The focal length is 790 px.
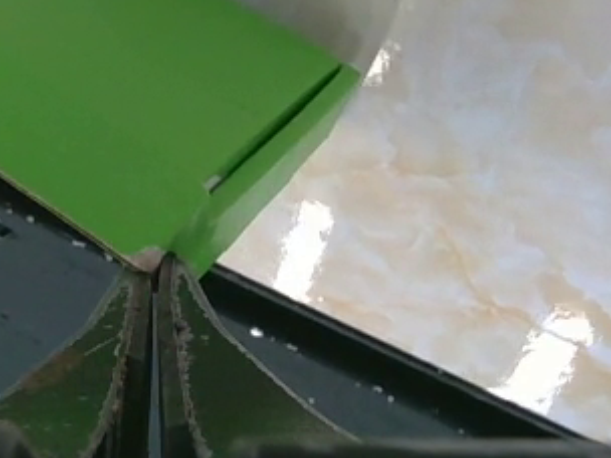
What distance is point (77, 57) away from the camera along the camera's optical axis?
0.562 feet

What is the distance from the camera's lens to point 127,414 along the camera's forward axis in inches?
3.06

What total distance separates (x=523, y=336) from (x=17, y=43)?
0.174 meters

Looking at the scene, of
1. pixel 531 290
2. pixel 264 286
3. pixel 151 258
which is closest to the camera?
pixel 151 258

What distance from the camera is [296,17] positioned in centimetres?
22.0

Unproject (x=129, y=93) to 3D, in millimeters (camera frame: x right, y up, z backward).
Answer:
(-39, 30, -169)

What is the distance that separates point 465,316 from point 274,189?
9.4 centimetres

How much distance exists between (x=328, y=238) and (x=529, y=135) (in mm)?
72

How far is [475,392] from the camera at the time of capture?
0.278 metres

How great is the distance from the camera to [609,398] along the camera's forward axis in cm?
25.8

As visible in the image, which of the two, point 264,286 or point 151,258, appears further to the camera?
point 264,286

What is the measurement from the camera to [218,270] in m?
0.289

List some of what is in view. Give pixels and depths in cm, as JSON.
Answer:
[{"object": "paper box", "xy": [37, 57], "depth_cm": 16.5}]

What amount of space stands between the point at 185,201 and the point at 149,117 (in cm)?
2.4

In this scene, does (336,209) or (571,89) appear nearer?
(571,89)

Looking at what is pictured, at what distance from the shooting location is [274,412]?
3.18 inches

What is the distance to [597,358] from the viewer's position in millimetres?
252

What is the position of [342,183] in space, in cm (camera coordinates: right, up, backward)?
(1.1, 1.4, -24.6)
